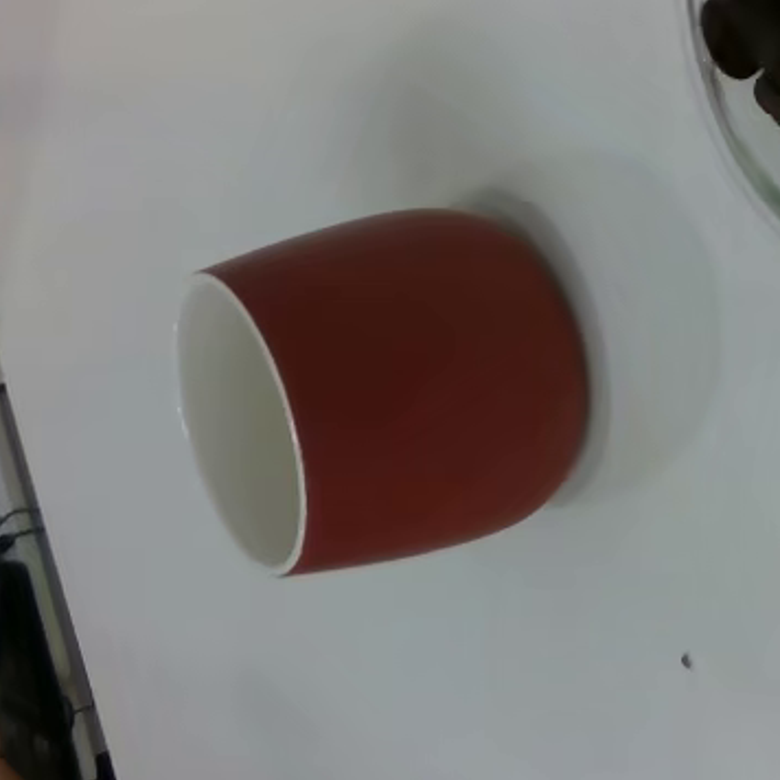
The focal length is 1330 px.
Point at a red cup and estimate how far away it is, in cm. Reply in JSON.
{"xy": [384, 369], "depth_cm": 31.5}
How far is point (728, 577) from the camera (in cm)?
33.0
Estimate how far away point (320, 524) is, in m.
0.316
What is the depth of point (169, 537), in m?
0.694
